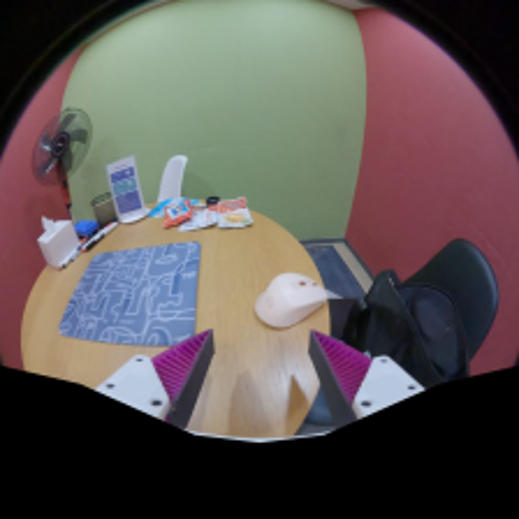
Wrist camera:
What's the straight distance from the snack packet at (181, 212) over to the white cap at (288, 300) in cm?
38.9
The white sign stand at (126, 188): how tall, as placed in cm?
18.1
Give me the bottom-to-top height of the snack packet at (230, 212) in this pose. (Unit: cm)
1.8
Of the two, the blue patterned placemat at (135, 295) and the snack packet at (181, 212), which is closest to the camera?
blue patterned placemat
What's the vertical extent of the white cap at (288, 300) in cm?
4.6
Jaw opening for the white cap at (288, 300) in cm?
6.7
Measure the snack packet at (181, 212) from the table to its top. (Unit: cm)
3.2
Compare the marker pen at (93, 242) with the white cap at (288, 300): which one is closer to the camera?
white cap
